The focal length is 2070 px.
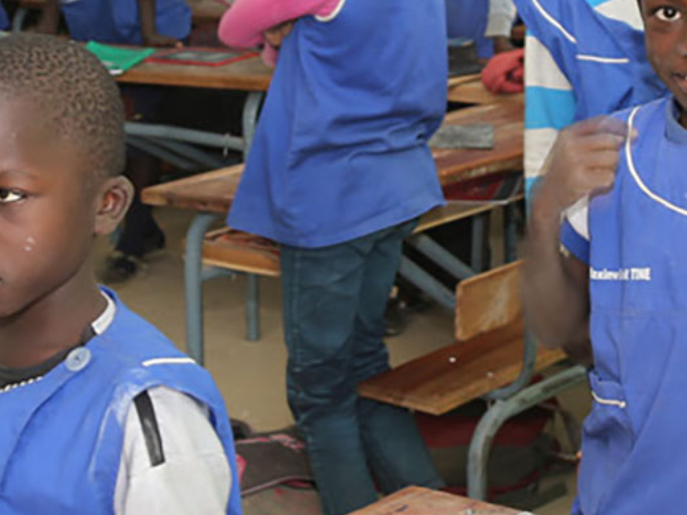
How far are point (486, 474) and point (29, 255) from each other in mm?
2302

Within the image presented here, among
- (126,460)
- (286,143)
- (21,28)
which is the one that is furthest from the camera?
(21,28)

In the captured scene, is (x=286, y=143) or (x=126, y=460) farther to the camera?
(x=286, y=143)

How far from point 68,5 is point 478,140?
2698 mm

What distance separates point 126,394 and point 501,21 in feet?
15.5

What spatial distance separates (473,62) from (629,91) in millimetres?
2829

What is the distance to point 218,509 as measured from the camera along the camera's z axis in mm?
1636

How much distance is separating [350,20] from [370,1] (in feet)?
0.15

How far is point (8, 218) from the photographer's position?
1.66 meters

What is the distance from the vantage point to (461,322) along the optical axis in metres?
3.24

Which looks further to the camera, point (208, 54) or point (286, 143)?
point (208, 54)

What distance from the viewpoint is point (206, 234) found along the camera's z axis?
14.0 feet

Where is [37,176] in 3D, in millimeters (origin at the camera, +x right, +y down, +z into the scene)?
(-242, -65, 1660)

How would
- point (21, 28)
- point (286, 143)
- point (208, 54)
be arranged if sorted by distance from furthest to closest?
point (21, 28) → point (208, 54) → point (286, 143)

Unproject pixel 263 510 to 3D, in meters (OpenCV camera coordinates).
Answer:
(-0.14, 0.45, 3.73)

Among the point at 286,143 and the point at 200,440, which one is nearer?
the point at 200,440

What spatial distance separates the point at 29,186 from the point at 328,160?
1918 mm

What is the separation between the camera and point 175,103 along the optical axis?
21.3ft

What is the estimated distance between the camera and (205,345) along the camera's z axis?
524 centimetres

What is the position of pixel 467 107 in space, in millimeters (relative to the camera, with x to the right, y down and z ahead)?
(316, -382, 5261)

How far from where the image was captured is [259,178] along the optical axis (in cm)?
365

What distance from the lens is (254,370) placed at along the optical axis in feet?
16.2

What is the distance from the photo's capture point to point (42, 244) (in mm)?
1657
